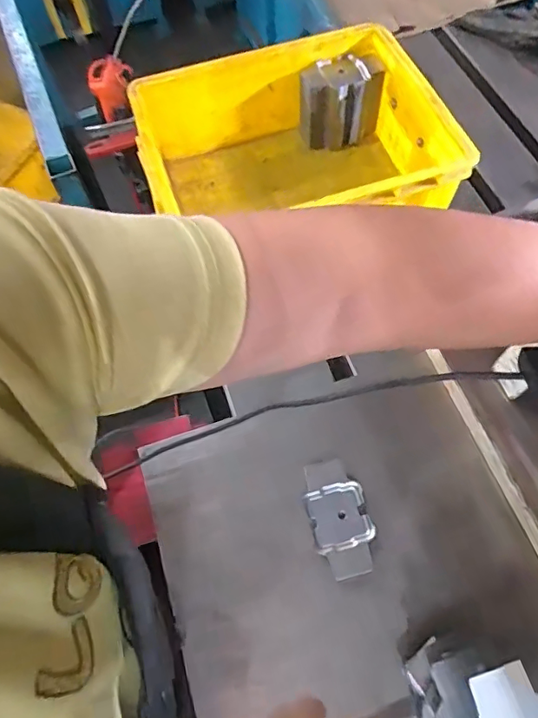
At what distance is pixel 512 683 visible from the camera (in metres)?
0.345

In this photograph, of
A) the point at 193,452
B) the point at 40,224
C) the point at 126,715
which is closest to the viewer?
the point at 40,224

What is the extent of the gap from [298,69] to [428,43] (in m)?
0.304

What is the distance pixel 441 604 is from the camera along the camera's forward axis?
18.58 inches

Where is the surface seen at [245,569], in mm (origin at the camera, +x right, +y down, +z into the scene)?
(-23, 201, 503)

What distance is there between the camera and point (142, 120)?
2.324 feet

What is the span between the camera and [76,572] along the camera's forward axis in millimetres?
237

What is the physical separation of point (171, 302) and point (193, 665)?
0.394 metres

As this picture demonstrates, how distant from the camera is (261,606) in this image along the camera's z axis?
1.601 ft

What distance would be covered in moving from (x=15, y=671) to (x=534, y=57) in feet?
3.249

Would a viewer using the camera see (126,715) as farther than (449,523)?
No

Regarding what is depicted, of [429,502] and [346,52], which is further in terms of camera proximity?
[346,52]

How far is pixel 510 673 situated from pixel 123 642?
25.4 cm

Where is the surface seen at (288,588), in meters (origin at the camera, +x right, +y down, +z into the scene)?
(0.018, 0.213, 0.490)

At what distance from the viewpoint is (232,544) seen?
0.515 metres

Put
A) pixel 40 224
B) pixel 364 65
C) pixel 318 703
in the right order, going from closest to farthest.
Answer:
pixel 40 224 < pixel 318 703 < pixel 364 65

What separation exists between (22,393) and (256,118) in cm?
62.2

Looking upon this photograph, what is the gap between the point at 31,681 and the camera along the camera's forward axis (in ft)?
0.662

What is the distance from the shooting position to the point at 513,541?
47.4cm

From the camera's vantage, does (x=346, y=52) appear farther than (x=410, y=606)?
Yes

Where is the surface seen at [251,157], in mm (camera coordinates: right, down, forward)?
(-27, -307, 759)

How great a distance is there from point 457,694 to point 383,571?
10.7cm

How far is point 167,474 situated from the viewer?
54.1cm
